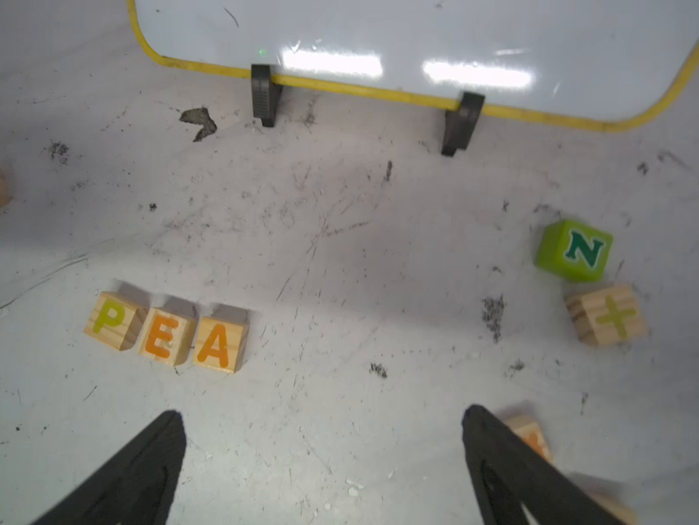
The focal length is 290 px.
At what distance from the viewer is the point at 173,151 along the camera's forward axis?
21.9cm

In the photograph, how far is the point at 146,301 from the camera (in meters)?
0.20

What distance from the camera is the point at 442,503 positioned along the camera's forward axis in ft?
0.63

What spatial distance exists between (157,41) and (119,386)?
236 millimetres

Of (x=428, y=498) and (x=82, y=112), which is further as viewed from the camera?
(x=82, y=112)

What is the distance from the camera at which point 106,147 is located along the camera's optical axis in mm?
219

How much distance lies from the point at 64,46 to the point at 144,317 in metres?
0.24

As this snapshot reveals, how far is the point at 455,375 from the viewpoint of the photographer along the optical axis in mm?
204

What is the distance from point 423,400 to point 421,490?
50mm

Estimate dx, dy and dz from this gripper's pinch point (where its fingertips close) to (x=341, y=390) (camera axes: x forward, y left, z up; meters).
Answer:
(0.105, -0.003, -0.031)

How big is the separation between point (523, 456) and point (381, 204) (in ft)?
0.54

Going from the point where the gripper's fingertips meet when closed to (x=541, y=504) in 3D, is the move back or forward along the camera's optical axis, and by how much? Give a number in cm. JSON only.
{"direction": "back", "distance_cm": 2.7}

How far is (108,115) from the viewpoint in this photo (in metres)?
0.22

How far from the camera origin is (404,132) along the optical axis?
22.5 cm

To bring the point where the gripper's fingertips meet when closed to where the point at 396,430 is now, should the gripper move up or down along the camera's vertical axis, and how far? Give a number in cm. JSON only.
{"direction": "down", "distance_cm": 5.3}

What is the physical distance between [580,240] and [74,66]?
1.339 feet

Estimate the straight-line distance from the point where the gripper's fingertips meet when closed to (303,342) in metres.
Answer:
0.11

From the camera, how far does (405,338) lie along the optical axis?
206 mm

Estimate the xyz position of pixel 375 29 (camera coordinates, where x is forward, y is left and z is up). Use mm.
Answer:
(183, -15, 135)

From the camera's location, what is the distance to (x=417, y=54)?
0.611ft

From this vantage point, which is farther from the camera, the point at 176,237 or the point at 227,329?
the point at 176,237

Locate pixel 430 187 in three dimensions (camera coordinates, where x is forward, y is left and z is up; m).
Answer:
(0.220, -0.057, 0.051)

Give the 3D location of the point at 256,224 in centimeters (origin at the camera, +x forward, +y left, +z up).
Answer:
(21.4, 7.0, 2.7)

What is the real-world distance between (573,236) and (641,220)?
6.3 cm

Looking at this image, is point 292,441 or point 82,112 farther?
point 82,112
